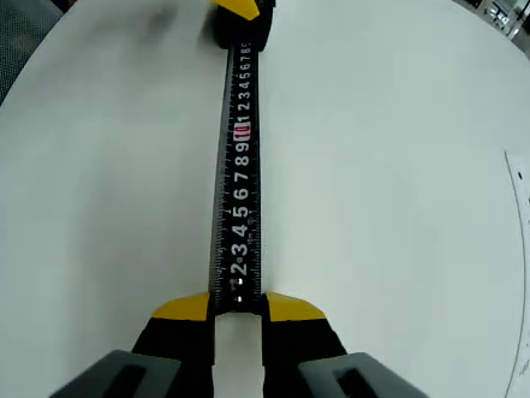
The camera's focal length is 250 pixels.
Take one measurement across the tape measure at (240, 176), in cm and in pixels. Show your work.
Actual size ≈ 2.3 cm
Edges: (218, 176), (260, 176)
Size in pixels = 260 − 218 = 42 px
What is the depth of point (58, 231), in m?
0.14
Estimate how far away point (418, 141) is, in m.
0.17
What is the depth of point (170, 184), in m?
0.15
